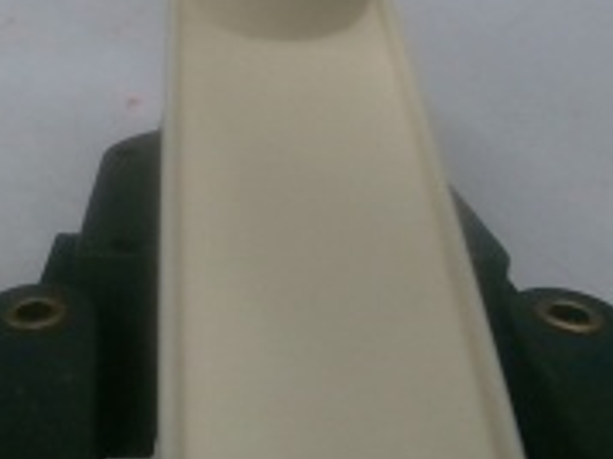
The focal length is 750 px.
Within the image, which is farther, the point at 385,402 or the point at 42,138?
the point at 42,138

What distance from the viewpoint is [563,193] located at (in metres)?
0.187

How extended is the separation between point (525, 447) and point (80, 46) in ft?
0.618

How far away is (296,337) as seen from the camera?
7.4 cm

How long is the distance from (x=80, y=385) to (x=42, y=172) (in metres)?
0.138

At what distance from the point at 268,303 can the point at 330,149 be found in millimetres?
22

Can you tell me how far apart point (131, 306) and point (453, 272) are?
0.033 metres

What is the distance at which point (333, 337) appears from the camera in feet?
0.242

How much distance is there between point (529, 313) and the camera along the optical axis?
0.078 metres

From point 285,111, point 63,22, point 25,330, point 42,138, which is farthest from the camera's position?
point 63,22

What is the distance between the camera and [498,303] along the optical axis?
80mm

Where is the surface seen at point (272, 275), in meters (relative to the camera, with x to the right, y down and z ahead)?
(-0.004, 0.005, 0.078)

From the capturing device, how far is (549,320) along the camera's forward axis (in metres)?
0.077

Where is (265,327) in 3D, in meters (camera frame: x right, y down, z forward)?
(-0.004, 0.009, 0.074)

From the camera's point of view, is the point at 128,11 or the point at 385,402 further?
the point at 128,11

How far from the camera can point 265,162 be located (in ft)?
0.282

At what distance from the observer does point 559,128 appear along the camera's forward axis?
0.200 m

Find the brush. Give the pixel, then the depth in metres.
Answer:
(309, 330), 0.074 metres
